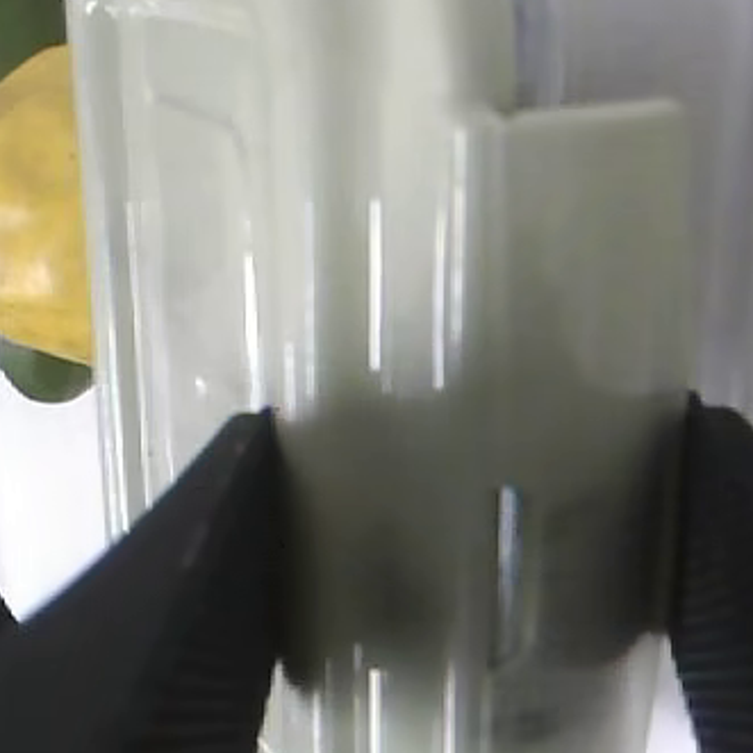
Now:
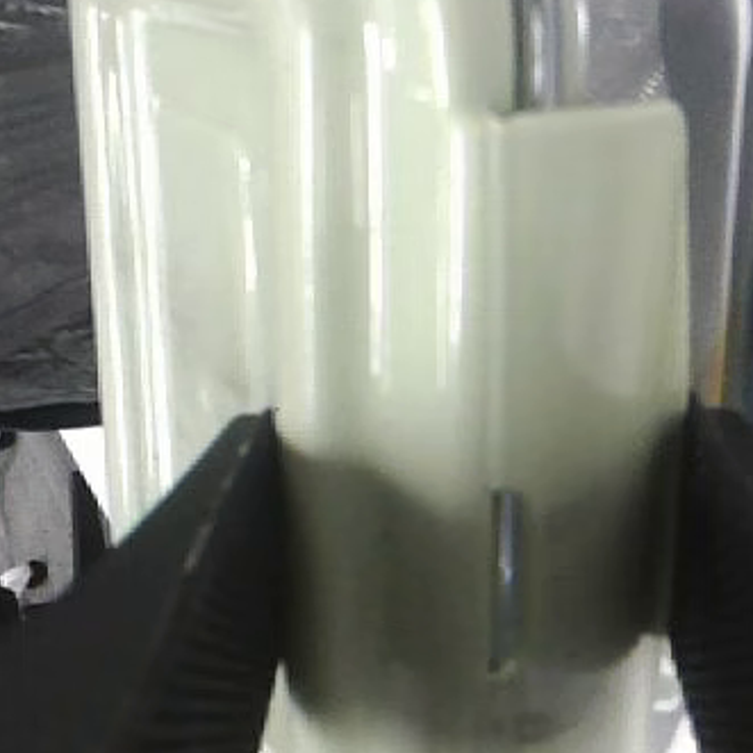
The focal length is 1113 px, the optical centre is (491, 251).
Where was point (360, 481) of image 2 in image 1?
moved
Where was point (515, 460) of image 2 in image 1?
moved
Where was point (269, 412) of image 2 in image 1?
moved
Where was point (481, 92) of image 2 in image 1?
moved
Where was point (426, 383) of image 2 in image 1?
moved
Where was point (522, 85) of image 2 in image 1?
moved
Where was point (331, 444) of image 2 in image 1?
moved
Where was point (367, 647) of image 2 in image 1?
moved
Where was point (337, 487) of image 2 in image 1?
moved
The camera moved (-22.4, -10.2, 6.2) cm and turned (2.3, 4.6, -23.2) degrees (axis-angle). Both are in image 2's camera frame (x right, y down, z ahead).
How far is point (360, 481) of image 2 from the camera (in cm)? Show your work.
Same point in image 1: it moved, so can't triangulate
Depth by eye ≈ 9.9 cm
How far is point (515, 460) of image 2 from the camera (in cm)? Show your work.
Same point in image 1: it moved, so can't triangulate
Depth by eye ≈ 9.4 cm
